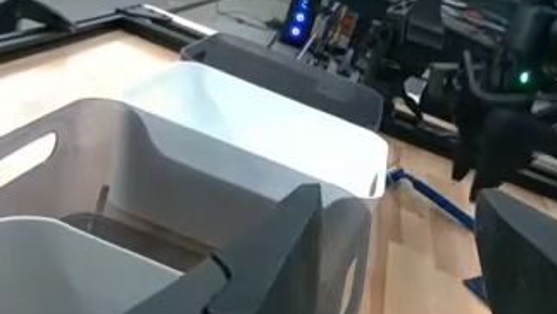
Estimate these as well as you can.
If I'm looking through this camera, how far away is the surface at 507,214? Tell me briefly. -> About 8.9 centimetres from the camera.
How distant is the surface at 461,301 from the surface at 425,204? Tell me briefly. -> Close to 10.6 centimetres.
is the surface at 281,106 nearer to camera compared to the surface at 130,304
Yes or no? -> No
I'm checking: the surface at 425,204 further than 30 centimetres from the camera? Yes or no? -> Yes
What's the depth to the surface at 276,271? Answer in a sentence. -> It's roughly 7.2 centimetres from the lens.
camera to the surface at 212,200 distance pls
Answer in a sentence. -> That's 38.2 centimetres.
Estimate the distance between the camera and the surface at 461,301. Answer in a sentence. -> It's roughly 35.2 centimetres from the lens.
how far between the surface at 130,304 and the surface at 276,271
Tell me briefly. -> About 20.9 centimetres, straight-line.
